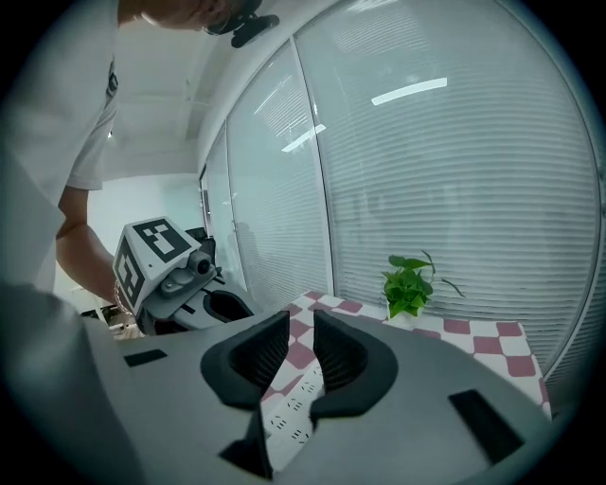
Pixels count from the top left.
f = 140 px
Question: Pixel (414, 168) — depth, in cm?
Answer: Pixel (414, 168) sits about 35.1 centimeters away.

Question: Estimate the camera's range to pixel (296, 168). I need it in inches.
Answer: 26.5 inches from the camera.

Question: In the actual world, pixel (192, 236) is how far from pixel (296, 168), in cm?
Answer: Close to 177.6 centimeters.

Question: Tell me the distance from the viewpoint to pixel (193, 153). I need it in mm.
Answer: Depth: 2509 millimeters.

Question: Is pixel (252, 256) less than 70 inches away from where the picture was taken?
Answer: yes

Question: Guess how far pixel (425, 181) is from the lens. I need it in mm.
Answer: 338 millimeters.

